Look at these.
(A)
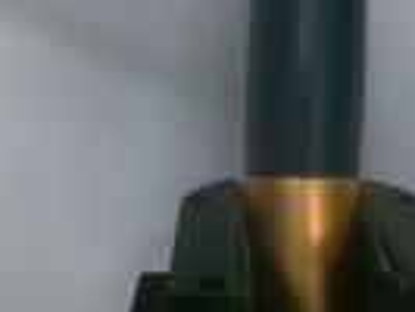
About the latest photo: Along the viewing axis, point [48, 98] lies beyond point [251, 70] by 2.8 centimetres.
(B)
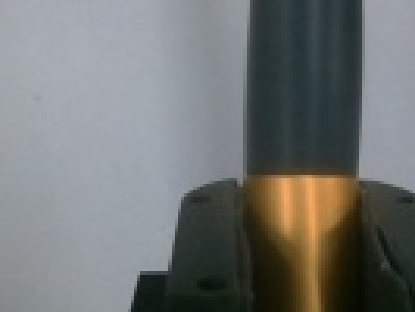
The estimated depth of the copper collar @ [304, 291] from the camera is 8.0 centimetres.
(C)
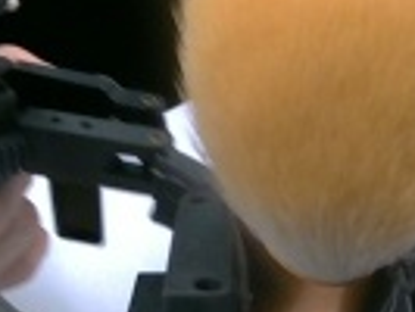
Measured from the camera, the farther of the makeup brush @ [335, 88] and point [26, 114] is point [26, 114].
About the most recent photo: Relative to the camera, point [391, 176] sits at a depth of 6.3 centimetres.
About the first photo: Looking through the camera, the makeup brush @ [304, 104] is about 7.8 centimetres away.
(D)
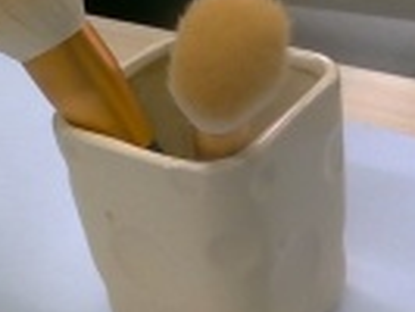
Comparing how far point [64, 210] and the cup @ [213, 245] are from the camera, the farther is point [64, 210].
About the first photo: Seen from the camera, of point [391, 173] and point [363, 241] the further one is point [391, 173].
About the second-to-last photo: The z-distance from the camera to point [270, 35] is 6.1 centimetres.
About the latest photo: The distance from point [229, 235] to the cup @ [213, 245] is 0.6 centimetres.
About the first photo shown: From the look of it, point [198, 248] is 7.5 centimetres from the camera.
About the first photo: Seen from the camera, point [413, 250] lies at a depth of 7.1 centimetres.
